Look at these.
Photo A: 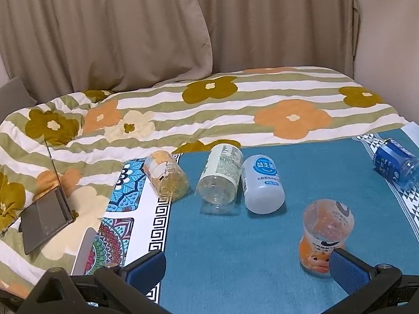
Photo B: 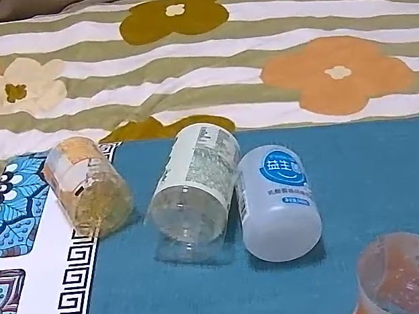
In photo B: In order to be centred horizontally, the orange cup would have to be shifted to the left.
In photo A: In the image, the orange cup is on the right.
